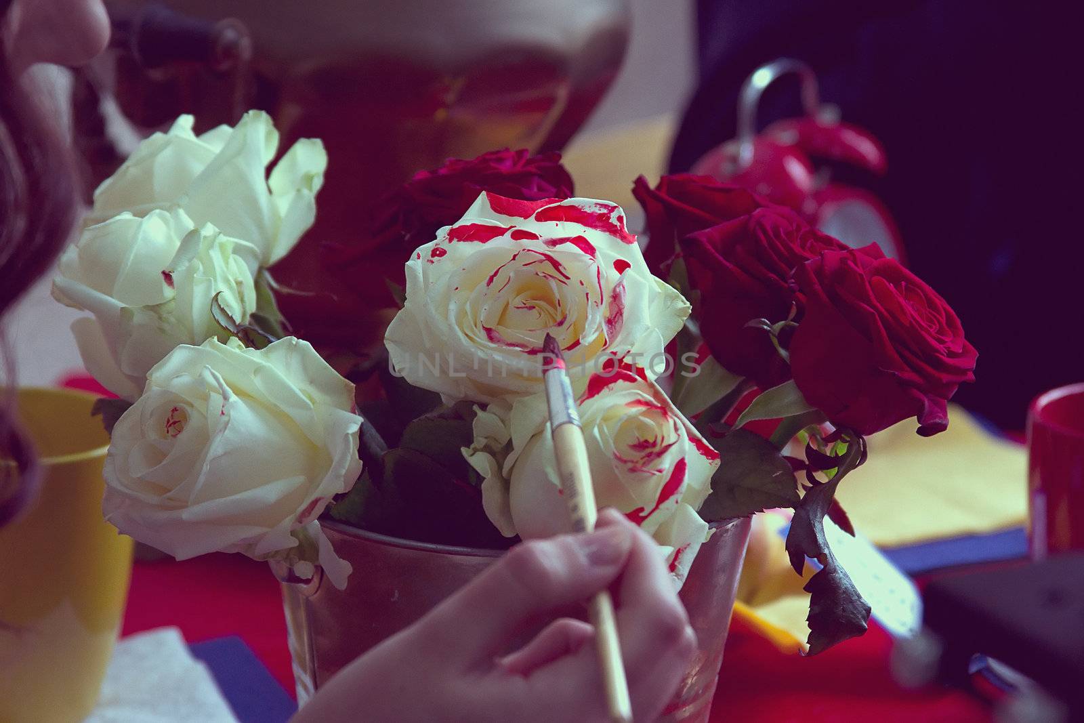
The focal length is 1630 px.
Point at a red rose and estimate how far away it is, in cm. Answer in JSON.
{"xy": [442, 209], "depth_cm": 45.6}
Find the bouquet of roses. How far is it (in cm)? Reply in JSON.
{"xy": [464, 359], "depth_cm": 41.0}
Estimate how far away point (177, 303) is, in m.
0.445
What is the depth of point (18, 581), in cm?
53.2
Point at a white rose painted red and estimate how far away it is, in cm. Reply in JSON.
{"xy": [528, 297], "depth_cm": 41.4}
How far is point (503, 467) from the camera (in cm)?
41.9
